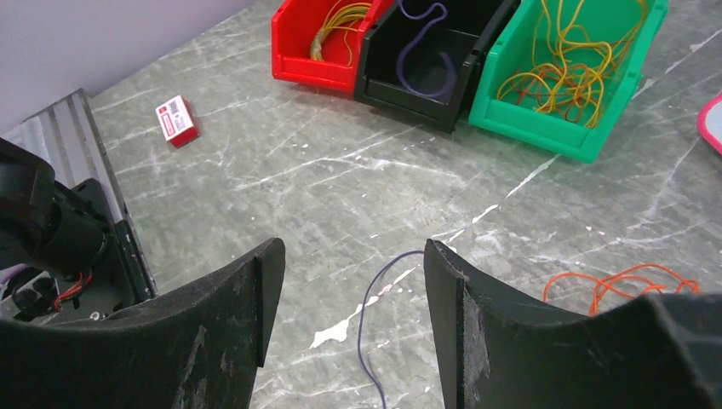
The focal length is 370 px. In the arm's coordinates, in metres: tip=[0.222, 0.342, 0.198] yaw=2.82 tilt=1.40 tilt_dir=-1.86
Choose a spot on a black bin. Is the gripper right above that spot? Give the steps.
Black bin: pixel (462, 36)
Where the gripper would land: (398, 337)
Offset right in the image ≈ 0.096 m
Offset up in the image ≈ 0.359 m
Image right, in the arm's axes = (cos(yaw), sin(yaw)) = (cos(2.82), sin(2.82)) = (-0.949, 0.316)
Image up, in the arm's axes = (-sin(yaw), cos(yaw)) = (-0.316, -0.949)
Move = offset right × image right + offset up × image up = 0.096 × (-0.949, 0.316) + 0.359 × (-0.316, -0.949) = (-0.205, -0.310) m
Target = tip + move = (0.222, 0.342) + (-0.205, -0.310) = (0.017, 0.032) m
Length of the move = √((-0.205)² + (-0.310)²) = 0.372 m
Lined up (within 0.02 m)? 0.372 ≥ 0.02, so no
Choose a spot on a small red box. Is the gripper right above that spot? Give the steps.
Small red box: pixel (174, 114)
Where the gripper would land: (398, 337)
Offset right in the image ≈ -0.276 m
Offset up in the image ≈ 0.275 m
Image right, in the arm's axes = (cos(yaw), sin(yaw)) = (cos(2.82), sin(2.82)) = (-0.949, 0.316)
Image up, in the arm's axes = (-sin(yaw), cos(yaw)) = (-0.316, -0.949)
Move = offset right × image right + offset up × image up = -0.276 × (-0.949, 0.316) + 0.275 × (-0.316, -0.949) = (0.175, -0.348) m
Target = tip + move = (0.222, 0.342) + (0.175, -0.348) = (0.397, -0.006) m
Length of the move = √(0.175² + (-0.348)²) = 0.390 m
Lined up (within 0.02 m)? 0.390 ≥ 0.02, so no
